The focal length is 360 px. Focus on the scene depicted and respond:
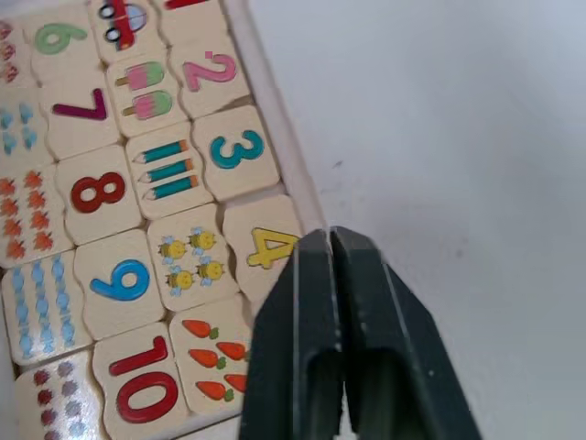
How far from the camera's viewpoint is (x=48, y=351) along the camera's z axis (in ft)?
0.411

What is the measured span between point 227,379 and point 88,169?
0.314ft

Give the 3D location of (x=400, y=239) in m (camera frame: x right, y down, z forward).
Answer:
(0.042, 0.009, 0.140)

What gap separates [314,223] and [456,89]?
0.087 metres

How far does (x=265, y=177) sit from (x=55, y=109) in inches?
3.56

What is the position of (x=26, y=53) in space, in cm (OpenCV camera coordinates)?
(-11.3, -6.9, 15.0)

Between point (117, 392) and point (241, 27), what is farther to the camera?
point (241, 27)

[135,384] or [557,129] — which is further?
[557,129]

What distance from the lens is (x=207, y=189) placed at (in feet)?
0.455

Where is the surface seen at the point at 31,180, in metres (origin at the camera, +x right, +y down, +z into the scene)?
(-0.102, -0.015, 0.138)

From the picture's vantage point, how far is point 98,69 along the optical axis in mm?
149

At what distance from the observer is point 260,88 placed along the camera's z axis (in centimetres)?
15.1

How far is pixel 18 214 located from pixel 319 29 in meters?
0.145

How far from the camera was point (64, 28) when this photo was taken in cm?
15.3

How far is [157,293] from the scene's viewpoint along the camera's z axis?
0.130 metres

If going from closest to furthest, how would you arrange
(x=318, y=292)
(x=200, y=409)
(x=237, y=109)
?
(x=318, y=292) → (x=200, y=409) → (x=237, y=109)

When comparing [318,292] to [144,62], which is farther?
[144,62]

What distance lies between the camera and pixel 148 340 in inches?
4.98

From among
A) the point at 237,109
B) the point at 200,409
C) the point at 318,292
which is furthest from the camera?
the point at 237,109

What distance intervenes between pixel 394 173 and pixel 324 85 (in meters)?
0.048

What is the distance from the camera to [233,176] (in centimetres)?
14.0

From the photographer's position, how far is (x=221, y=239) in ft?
0.442

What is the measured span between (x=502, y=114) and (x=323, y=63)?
3.15 inches
